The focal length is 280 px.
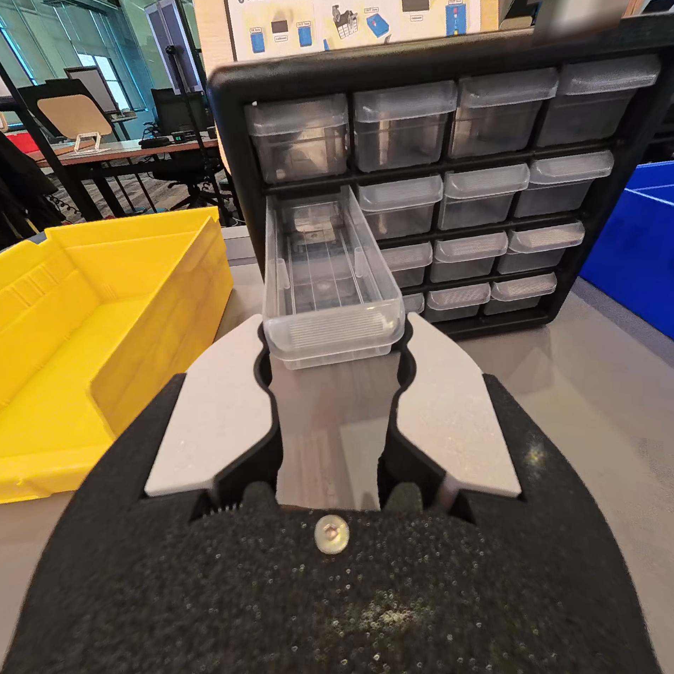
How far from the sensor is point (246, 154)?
15.7 cm

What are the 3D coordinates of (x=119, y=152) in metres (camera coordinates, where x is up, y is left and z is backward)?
(1.199, 1.406, -1.833)

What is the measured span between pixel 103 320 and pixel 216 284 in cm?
17.0

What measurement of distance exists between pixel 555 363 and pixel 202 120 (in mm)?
2772

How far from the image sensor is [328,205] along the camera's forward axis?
187 mm

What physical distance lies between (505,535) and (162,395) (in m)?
0.089

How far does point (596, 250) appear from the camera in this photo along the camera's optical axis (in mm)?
317

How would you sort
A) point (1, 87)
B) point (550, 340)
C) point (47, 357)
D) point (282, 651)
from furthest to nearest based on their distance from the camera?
1. point (1, 87)
2. point (47, 357)
3. point (550, 340)
4. point (282, 651)

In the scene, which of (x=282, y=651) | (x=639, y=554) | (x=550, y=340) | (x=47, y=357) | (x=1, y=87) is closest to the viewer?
(x=282, y=651)

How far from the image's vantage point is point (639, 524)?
0.164 metres

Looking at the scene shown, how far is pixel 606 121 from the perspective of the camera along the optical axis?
0.597ft

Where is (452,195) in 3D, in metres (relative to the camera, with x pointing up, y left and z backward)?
(0.095, -0.077, -0.189)

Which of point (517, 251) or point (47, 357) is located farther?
point (47, 357)

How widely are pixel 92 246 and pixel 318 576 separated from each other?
1.512 feet

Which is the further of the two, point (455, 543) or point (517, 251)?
point (517, 251)

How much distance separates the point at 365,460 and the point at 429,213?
0.184 metres

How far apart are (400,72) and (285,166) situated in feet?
0.250

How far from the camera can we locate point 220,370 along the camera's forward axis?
9.1 centimetres

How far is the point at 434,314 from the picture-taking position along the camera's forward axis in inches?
10.61

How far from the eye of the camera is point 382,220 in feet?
0.665

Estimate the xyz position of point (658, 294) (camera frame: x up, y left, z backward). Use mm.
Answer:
(40, -298, -264)

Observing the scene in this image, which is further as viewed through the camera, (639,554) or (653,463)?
(653,463)

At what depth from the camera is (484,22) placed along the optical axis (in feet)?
1.070
